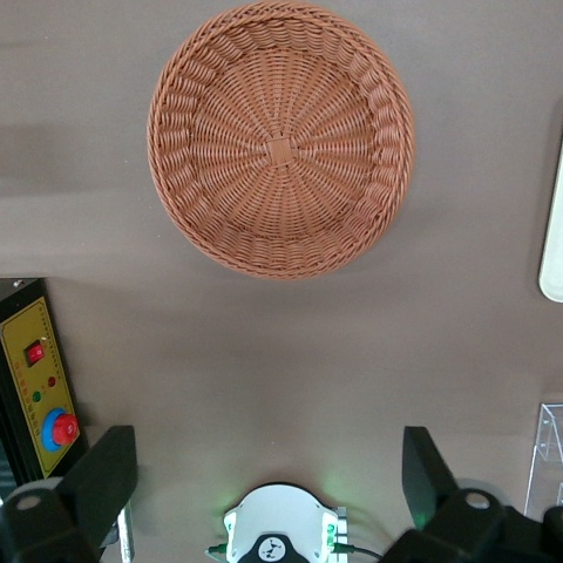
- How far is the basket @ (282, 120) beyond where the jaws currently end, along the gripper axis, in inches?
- 15.7 in along the approach axis.
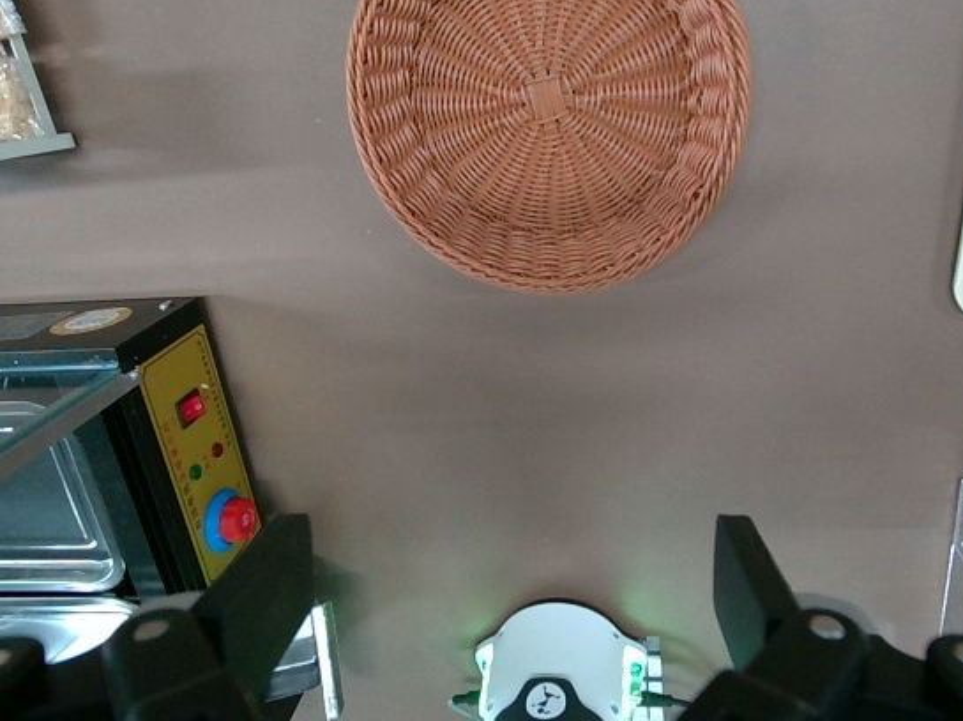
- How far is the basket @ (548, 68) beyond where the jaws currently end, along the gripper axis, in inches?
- 15.6 in along the approach axis.
